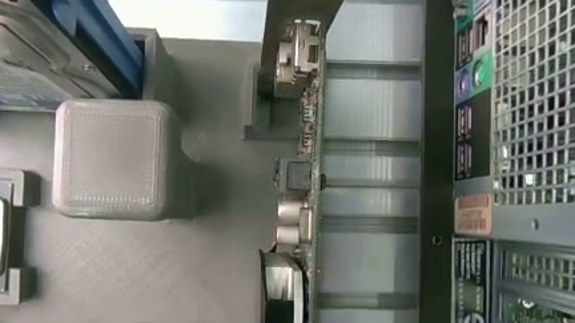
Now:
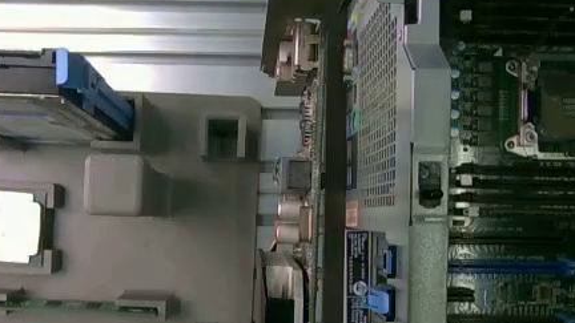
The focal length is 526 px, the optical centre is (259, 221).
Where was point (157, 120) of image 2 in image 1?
[177, 78]
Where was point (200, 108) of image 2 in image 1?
[244, 59]
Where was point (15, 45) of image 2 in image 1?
out of view
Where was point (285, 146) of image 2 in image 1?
[360, 118]
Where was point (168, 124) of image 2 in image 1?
[191, 84]
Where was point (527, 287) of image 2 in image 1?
out of view
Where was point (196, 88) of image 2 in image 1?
[237, 34]
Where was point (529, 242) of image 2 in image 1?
out of view
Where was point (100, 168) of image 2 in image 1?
[86, 126]
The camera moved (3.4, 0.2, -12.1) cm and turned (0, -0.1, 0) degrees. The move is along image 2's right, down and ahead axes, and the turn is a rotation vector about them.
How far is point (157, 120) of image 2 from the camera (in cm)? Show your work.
Match in image 1: (177, 78)
Lens distortion: small
Without the rotation = (177, 78) rotated by (0, 0.1, 0) degrees = (178, 78)
Disparity in y = 78 - 120 = -42 px
Pixels from centre = 78 - 221 = -143 px
Depth = (focal length · move down - pixels from centre · move ahead) / disparity = (526 · 0.2 - (-143) · (-12.1)) / (-42) = (105.2 - 1730.3) / (-42) = -1625.1 / (-42) = 38.7 cm
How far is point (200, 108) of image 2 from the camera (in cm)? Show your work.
Match in image 1: (244, 59)
Lens distortion: small
Without the rotation = (244, 59) rotated by (0, 0.1, 0) degrees = (245, 59)
Disparity in y = 59 - 108 = -49 px
Pixels from centre = 59 - 221 = -162 px
Depth = (focal length · move down - pixels from centre · move ahead) / disparity = (526 · 0.2 - (-162) · (-12.1)) / (-49) = (105.2 - 1960.2) / (-49) = -1855 / (-49) = 37.9 cm
